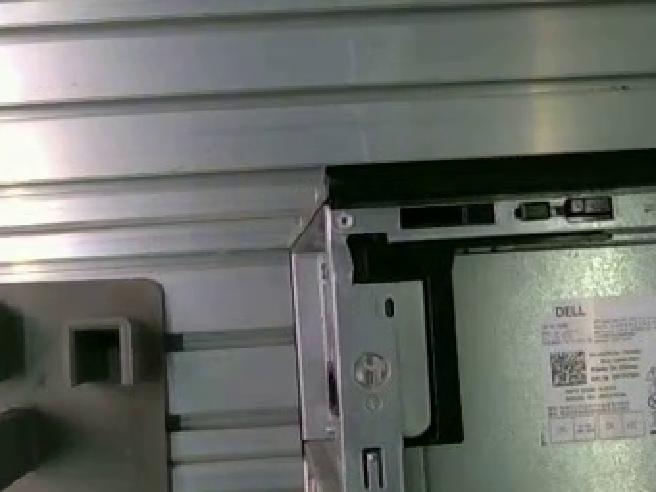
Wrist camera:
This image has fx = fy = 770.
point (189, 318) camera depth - 0.375 meters
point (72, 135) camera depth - 0.378 meters
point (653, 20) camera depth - 0.415 meters
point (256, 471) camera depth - 0.371 meters
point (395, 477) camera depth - 0.208 meters
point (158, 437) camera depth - 0.362 meters
